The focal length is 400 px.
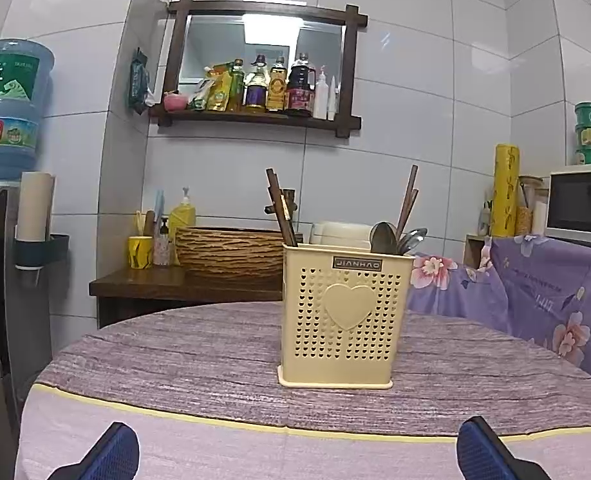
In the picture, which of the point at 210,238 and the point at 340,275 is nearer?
the point at 340,275

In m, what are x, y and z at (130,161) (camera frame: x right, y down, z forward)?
(-0.555, -0.285, 1.248)

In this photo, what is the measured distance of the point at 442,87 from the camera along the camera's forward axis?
1.494 m

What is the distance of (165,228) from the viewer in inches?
51.20

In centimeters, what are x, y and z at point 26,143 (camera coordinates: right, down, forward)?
(-70.6, -29.0, 85.7)

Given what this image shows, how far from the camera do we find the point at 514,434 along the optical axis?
0.313 meters

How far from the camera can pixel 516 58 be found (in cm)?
145.0

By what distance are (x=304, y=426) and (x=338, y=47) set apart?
148.8 cm

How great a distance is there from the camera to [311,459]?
0.276 metres

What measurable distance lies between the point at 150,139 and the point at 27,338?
851mm

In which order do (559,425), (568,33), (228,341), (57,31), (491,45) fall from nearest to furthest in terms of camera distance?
(559,425)
(228,341)
(57,31)
(568,33)
(491,45)

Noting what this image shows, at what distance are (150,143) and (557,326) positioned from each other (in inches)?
58.16

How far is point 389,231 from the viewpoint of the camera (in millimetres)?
467

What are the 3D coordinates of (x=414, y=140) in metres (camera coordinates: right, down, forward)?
(0.468, -0.408, 1.496)

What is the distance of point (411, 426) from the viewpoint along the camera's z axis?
337 mm

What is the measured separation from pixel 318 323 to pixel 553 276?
0.901 metres

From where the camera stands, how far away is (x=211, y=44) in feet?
4.656

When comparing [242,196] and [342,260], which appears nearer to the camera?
[342,260]

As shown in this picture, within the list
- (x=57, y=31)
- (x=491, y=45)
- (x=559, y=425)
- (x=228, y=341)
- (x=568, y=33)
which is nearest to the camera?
(x=559, y=425)

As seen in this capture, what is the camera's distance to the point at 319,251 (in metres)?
0.404

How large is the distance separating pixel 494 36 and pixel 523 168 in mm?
659

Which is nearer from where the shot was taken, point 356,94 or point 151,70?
point 151,70

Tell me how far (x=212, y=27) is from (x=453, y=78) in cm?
100.2
